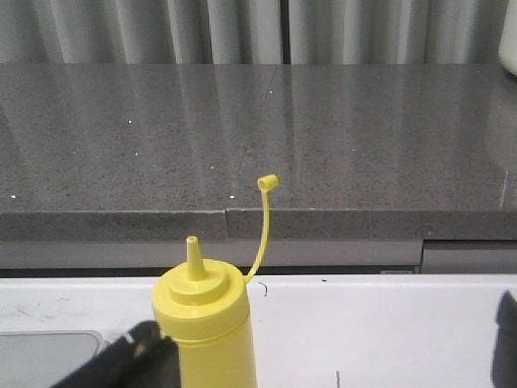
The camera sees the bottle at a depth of 31 cm.
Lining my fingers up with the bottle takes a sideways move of 8 cm to the left.
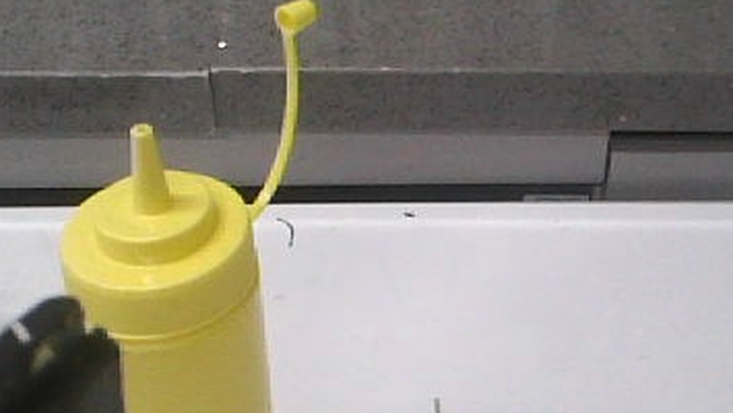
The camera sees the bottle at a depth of 32 cm.
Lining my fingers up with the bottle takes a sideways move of 8 cm to the left.
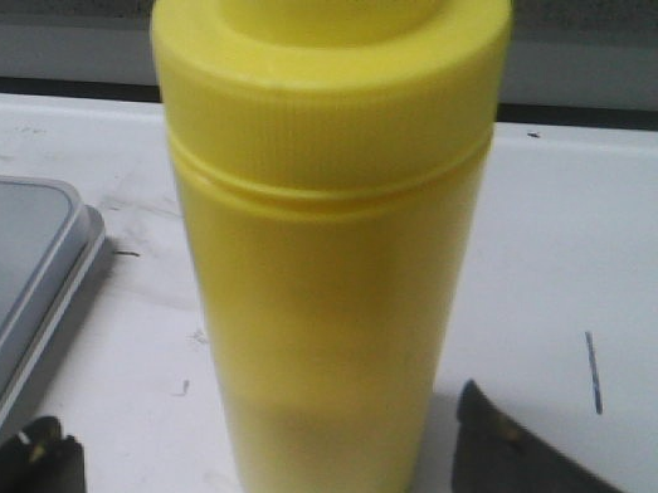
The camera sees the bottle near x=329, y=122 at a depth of 9 cm.
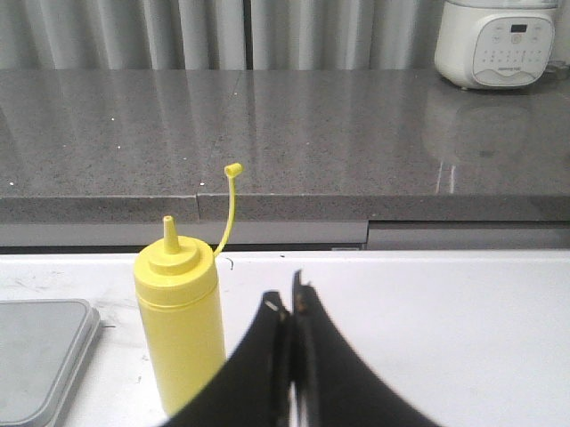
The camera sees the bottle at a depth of 32 cm.
